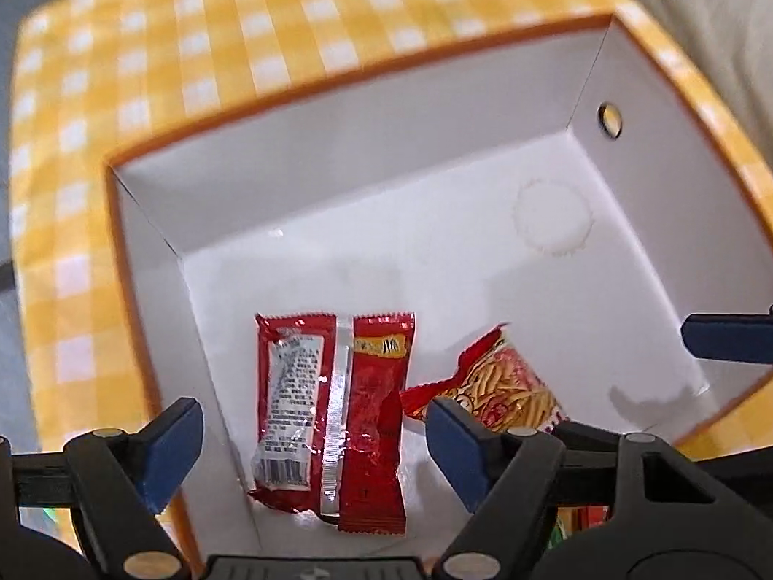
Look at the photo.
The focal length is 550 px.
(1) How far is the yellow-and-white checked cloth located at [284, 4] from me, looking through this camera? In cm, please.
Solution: 41.9
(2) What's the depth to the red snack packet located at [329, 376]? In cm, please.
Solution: 27.5
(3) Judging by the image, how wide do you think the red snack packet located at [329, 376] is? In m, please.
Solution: 0.073
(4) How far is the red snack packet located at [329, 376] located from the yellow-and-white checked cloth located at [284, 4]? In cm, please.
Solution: 31.9
